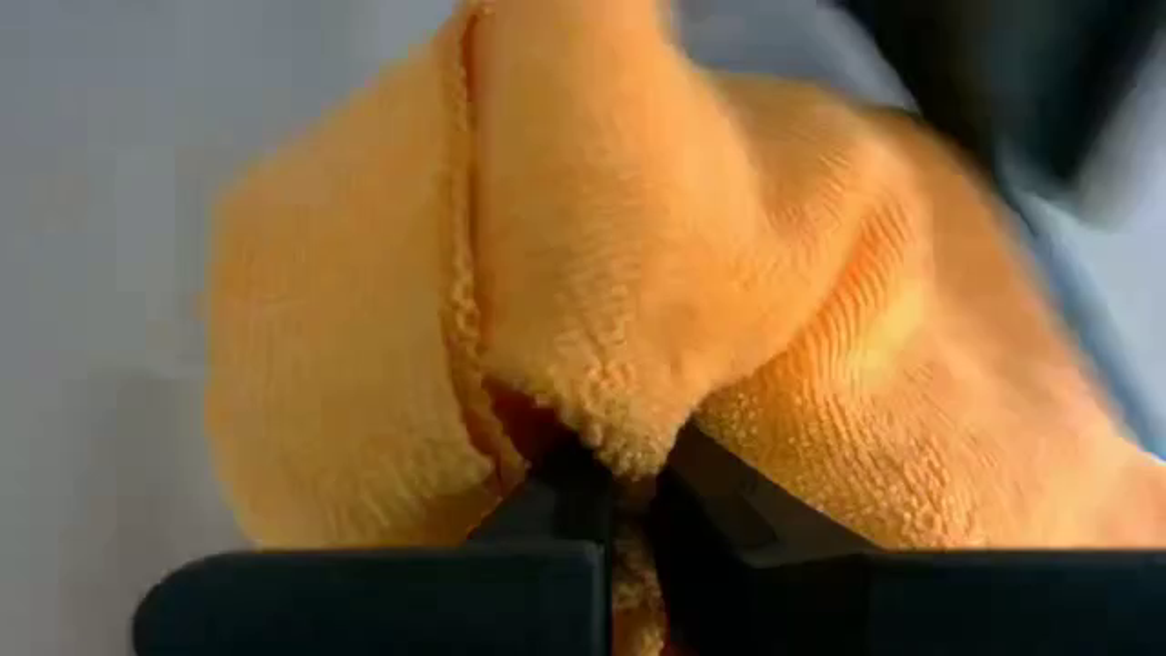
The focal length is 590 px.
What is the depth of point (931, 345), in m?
0.119
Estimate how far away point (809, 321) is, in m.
0.103
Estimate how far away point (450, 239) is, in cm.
9.2
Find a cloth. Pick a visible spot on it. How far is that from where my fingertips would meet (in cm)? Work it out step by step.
Where the fingertips would meet: pixel (641, 428), depth: about 10.9 cm
Cloth: pixel (602, 274), depth: about 8.3 cm
Forward = object depth - fingertip depth = 8.3 - 10.9 = -2.6 cm
Right of the fingertips: about -0.8 cm
Down from the fingertips: about -2.6 cm
Distance = sqrt(forward^2 + right^2 + down^2) = sqrt((-2.6)^2 + (-0.8)^2 + (-2.6)^2) = 3.8 cm
